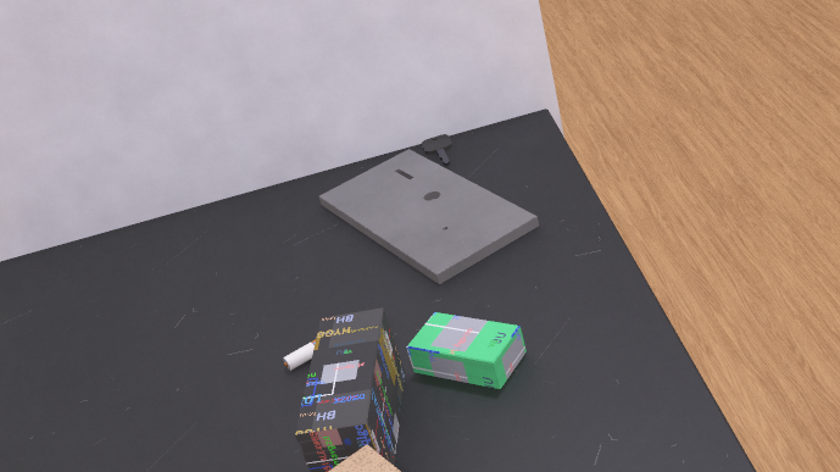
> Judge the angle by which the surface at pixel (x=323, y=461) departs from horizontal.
90°.
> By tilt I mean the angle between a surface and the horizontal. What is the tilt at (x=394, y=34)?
90°.
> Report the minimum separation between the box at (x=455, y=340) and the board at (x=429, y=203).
66mm.
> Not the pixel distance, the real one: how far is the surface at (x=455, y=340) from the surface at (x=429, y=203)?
212mm.
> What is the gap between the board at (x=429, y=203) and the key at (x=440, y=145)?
10mm.
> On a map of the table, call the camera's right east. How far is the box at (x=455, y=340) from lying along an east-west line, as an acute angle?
31°.
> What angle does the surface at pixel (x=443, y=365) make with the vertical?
0°.
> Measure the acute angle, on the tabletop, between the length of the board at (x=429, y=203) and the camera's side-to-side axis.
57°.
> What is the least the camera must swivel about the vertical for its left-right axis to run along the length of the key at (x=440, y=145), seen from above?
79°.
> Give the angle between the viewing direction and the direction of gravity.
59°.
